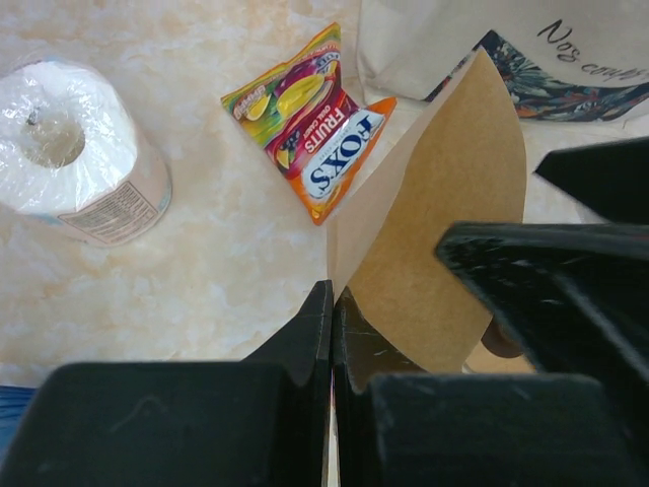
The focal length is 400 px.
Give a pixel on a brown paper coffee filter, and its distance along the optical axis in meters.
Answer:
[416,223], 0.128 meters

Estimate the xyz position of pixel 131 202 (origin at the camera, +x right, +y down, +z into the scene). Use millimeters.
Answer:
(-146, -31, 290)

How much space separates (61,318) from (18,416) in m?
0.081

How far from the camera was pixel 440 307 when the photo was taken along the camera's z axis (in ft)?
0.444

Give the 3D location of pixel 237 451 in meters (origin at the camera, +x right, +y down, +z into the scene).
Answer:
(-0.007, 0.016, 0.030)

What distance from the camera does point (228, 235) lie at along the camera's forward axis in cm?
37.3

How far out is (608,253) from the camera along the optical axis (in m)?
0.089

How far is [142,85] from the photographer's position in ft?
1.265

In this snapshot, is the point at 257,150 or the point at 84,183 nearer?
the point at 84,183

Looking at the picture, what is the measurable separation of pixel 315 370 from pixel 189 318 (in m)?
0.309

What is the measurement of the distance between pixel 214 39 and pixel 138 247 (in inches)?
8.98

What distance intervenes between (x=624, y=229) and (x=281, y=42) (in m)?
0.413

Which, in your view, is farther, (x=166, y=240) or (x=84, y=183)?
(x=166, y=240)

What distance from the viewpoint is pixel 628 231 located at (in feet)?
0.288

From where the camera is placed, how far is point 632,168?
15.8 centimetres

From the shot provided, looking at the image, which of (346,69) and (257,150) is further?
(346,69)

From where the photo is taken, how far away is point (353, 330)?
98 millimetres

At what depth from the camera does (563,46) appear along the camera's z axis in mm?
276
